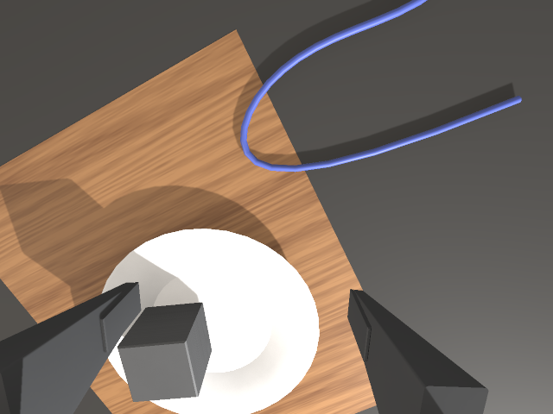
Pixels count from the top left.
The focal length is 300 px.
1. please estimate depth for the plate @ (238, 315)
28 cm
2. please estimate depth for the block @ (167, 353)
23 cm
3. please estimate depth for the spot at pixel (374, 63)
23 cm
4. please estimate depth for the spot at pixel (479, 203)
26 cm
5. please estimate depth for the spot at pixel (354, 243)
27 cm
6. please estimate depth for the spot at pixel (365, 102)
24 cm
